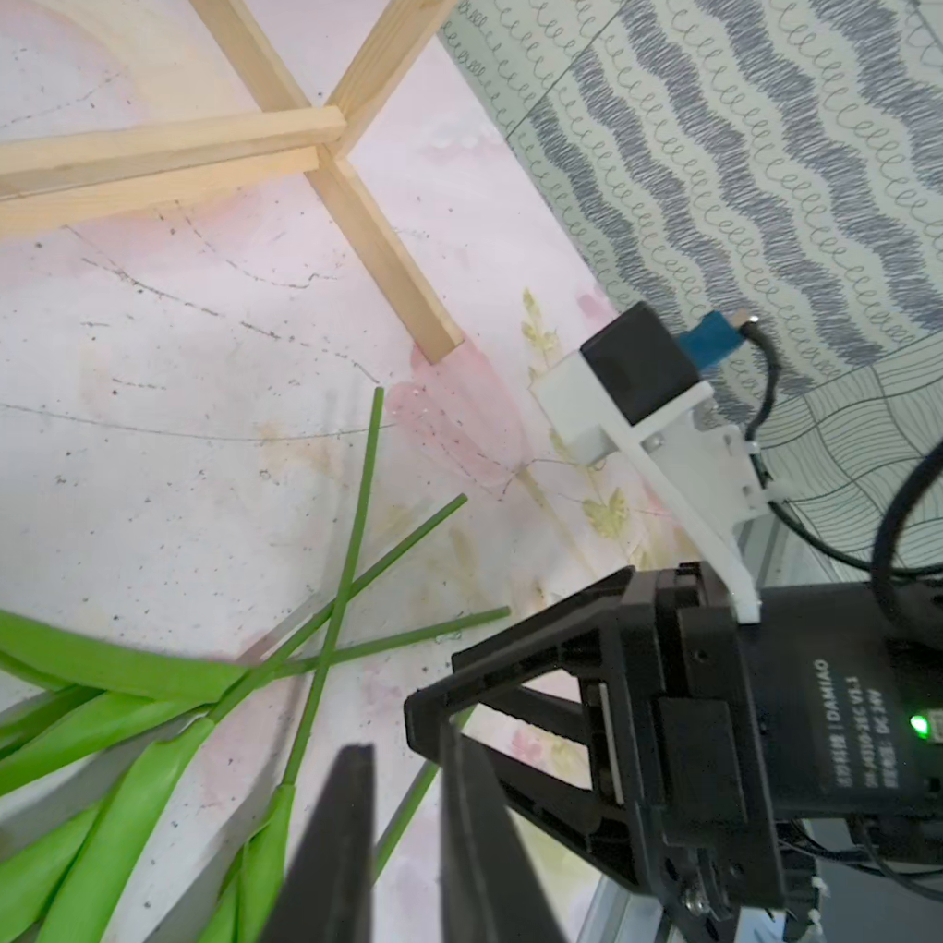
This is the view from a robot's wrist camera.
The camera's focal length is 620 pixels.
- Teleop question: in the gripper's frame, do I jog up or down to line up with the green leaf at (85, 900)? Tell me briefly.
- It's down.
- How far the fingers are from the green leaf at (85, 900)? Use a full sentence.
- The Euclidean distance from the gripper fingertips to the green leaf at (85, 900) is 14.6 cm.
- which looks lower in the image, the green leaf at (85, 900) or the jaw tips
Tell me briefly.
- In the image, the green leaf at (85, 900) appears lower than the jaw tips.
